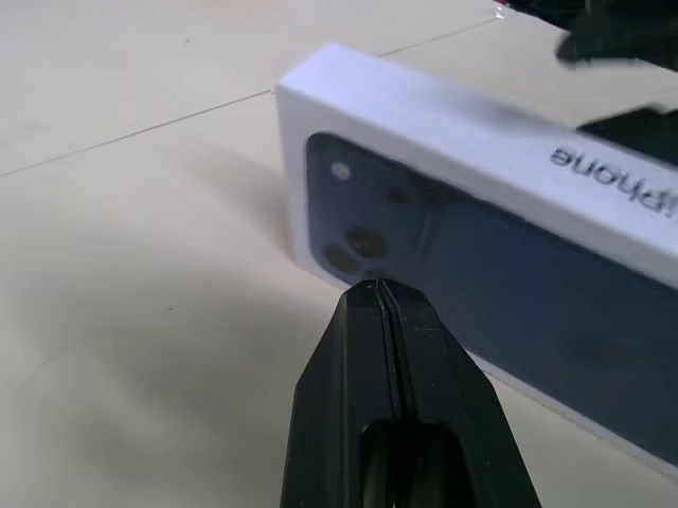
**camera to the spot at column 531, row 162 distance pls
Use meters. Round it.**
Looks like 0.10 meters.

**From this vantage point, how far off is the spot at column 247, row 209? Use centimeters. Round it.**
It's 20 centimeters away.

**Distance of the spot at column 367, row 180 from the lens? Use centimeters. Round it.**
Looks like 12 centimeters.

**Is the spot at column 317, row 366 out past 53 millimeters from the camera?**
yes

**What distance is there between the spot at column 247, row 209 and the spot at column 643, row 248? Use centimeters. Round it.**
~16 centimeters

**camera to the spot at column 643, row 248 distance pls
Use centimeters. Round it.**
Around 9 centimeters.

